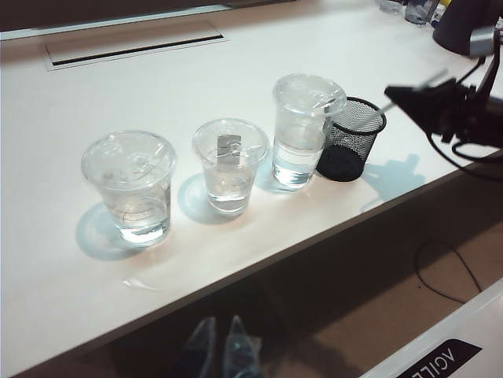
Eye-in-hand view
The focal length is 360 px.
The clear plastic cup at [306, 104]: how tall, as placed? 15.2 cm.
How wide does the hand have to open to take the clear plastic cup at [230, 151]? 7.8 cm.
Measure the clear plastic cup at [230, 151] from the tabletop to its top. 11.0 cm.
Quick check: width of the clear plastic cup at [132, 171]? 8.1 cm.
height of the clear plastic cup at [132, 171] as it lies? 13.0 cm.
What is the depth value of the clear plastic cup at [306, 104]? 45.8 cm.
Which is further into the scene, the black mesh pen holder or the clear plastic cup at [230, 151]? The black mesh pen holder.
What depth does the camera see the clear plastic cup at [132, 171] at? 38.1 cm.
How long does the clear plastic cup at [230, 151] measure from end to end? 11.7 cm.
